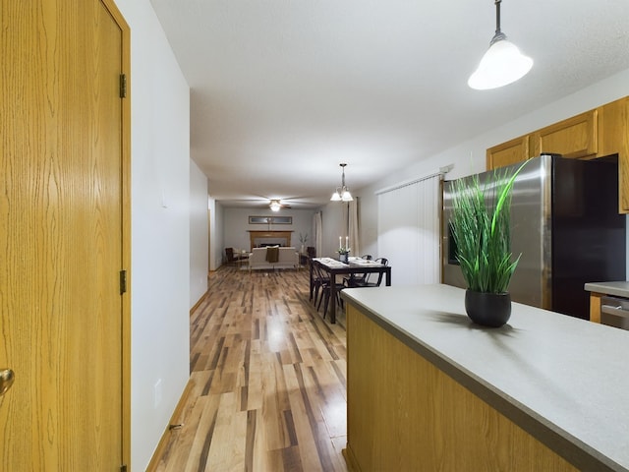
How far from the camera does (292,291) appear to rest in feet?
19.3

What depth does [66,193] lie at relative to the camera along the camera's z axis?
80 cm

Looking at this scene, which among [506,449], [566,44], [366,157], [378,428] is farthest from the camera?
[366,157]

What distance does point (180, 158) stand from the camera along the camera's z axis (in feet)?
6.36

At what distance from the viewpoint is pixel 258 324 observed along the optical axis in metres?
3.71

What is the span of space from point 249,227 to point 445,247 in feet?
32.6

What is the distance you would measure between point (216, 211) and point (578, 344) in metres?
9.73

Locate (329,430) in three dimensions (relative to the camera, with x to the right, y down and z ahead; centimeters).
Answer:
(10, 125, 171)

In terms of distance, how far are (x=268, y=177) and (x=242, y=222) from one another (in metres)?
6.65

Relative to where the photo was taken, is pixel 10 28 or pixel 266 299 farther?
pixel 266 299

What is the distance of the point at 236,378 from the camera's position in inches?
91.7

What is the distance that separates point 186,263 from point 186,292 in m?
0.23

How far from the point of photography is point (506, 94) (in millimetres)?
2309

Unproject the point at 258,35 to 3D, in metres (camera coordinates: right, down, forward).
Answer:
(-0.34, -1.21, 1.60)

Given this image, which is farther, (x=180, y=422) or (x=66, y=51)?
(x=180, y=422)

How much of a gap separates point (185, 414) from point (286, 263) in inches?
281

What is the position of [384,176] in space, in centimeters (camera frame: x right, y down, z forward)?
(150, -127, 564)

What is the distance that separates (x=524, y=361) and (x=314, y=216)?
11.1 meters

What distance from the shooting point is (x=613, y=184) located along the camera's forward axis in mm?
1938

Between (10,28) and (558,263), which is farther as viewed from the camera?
(558,263)

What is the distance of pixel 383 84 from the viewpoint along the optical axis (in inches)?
83.4

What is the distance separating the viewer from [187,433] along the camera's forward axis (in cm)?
167

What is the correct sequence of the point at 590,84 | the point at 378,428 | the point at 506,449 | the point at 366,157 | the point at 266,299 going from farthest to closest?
the point at 266,299 > the point at 366,157 > the point at 590,84 > the point at 378,428 > the point at 506,449
